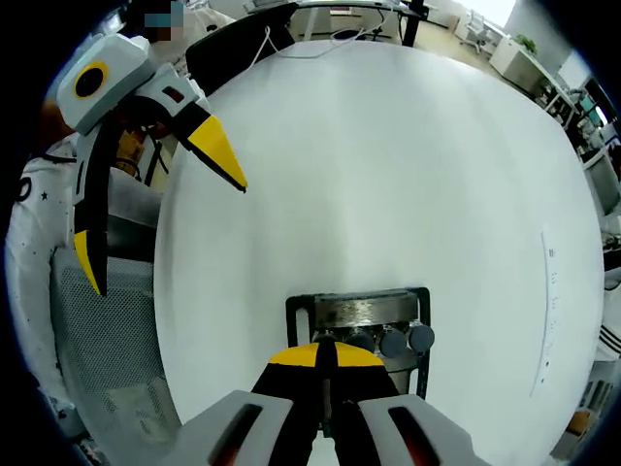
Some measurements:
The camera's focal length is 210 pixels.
- true distance the vise at (355, 309) to pixel (483, 216): 205 millimetres
- the vise at (355, 309) z distance from camera: 145 millimetres
- pixel (324, 274) camera range: 195 millimetres
- true distance pixel (250, 373) to pixel (324, 274): 133 millimetres
- viewer distance to pixel (398, 365): 135 millimetres
- pixel (250, 373) depth from viewpoint: 180 millimetres
- Euclidean pixel (274, 135)–pixel (398, 365): 278 millimetres
